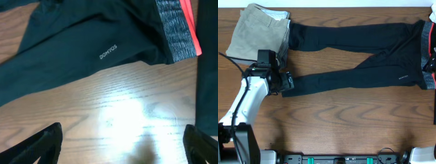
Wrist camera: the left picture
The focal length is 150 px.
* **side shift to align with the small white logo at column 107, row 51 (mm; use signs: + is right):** -31
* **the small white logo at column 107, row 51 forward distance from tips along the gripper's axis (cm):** 21.2
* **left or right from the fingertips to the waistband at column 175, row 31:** right
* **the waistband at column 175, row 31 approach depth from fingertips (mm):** 194
